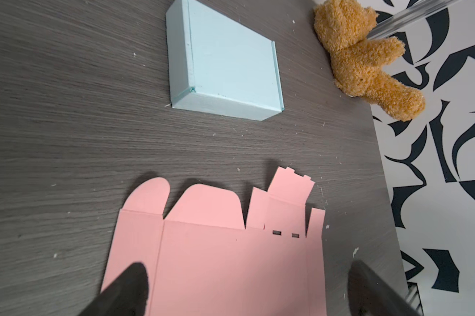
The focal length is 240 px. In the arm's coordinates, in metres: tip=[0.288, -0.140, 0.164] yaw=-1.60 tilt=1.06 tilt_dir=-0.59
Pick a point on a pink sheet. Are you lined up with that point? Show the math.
Pink sheet: pixel (237, 302)
Spot straight below the gripper: (113, 258)
Gap right in the image ≈ 0.137 m
Gap up in the image ≈ -0.049 m
Image right, in the arm's axes = (cos(yaw), sin(yaw)) = (cos(-1.60), sin(-1.60)) = (-0.029, -1.000)
Image up, in the arm's axes = (-sin(yaw), cos(yaw)) = (1.000, -0.029)
Move = gap right * image right + gap up * image up = 0.137 * (-0.029, -1.000) + (-0.049) * (1.000, -0.029) = (-0.053, -0.136) m
Goal = tip + move = (0.288, -0.140) + (-0.053, -0.136) = (0.235, -0.276) m
Distance to move = sqrt((-0.053)^2 + (-0.136)^2) = 0.146 m
Lined up (within 0.02 m)? 0.146 >= 0.02, so no
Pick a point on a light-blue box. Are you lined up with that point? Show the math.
Light-blue box: pixel (223, 60)
Spot straight below the gripper: (113, 258)
Gap right in the image ≈ 0.068 m
Gap up in the image ≈ 0.191 m
Image right, in the arm's axes = (cos(yaw), sin(yaw)) = (cos(-1.60), sin(-1.60)) = (-0.029, -1.000)
Image up, in the arm's axes = (-sin(yaw), cos(yaw)) = (1.000, -0.029)
Move = gap right * image right + gap up * image up = 0.068 * (-0.029, -1.000) + 0.191 * (1.000, -0.029) = (0.189, -0.074) m
Goal = tip + move = (0.288, -0.140) + (0.189, -0.074) = (0.477, -0.214) m
Distance to move = sqrt(0.189^2 + (-0.074)^2) = 0.203 m
Lined up (within 0.02 m)? 0.203 >= 0.02, so no
